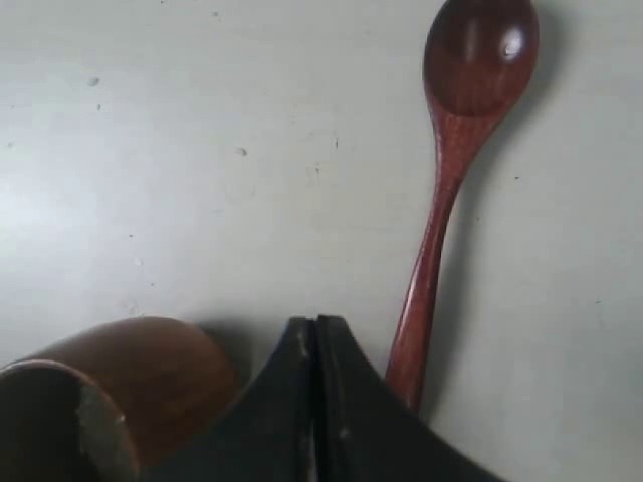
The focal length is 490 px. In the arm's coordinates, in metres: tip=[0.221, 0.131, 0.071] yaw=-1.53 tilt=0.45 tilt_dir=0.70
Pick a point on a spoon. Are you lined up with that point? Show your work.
Spoon: at (480, 52)
Spot straight below the gripper: (373, 300)
Error right in the image: about 0.039 m
Error up in the image: about 0.093 m
Image right, in the arm's axes = (cos(yaw), sin(yaw)) = (cos(-1.53), sin(-1.53)) = (0.041, -0.999)
Image up, in the arm's axes = (-sin(yaw), cos(yaw)) = (0.999, 0.041)
Move = error right * image right + error up * image up = 0.039 * (0.041, -0.999) + 0.093 * (0.999, 0.041) = (0.095, -0.035) m
New position = tip + move = (0.221, 0.131) + (0.095, -0.035) = (0.316, 0.096) m
Distance to move = sqrt(0.095^2 + (-0.035)^2) = 0.101 m
Lined up (within 0.02 m)? 0.101 >= 0.02, so no
